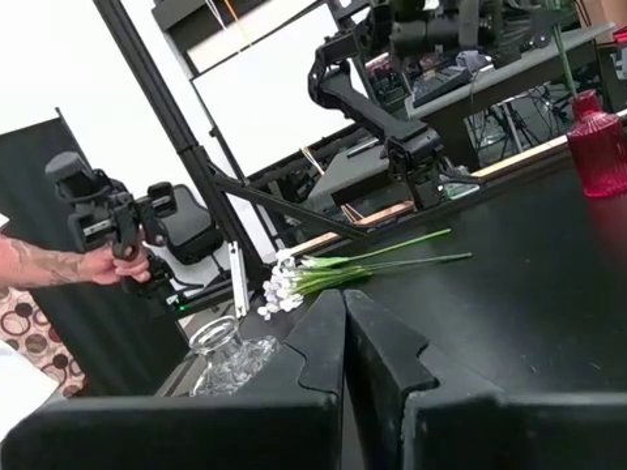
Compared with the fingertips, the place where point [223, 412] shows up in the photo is lower.
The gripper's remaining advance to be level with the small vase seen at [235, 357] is 20.4 cm.
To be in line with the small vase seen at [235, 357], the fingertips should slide 7.3 cm to the left.
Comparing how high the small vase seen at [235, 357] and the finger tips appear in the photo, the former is lower.
